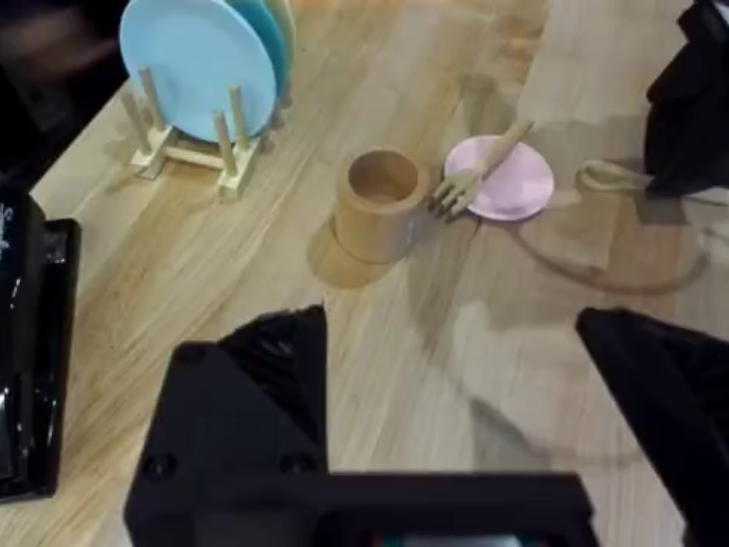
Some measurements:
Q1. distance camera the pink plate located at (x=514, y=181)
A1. The pink plate located at (x=514, y=181) sits about 41.9 centimetres away.

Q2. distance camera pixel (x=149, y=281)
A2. Pixel (x=149, y=281) sits about 36.4 centimetres away.

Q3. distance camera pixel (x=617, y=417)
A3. Pixel (x=617, y=417) sits about 33.8 centimetres away.

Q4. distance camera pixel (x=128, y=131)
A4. Pixel (x=128, y=131) sits about 43.2 centimetres away.

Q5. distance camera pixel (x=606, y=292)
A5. Pixel (x=606, y=292) sits about 38.2 centimetres away.

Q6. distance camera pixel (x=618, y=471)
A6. Pixel (x=618, y=471) sits about 32.1 centimetres away.

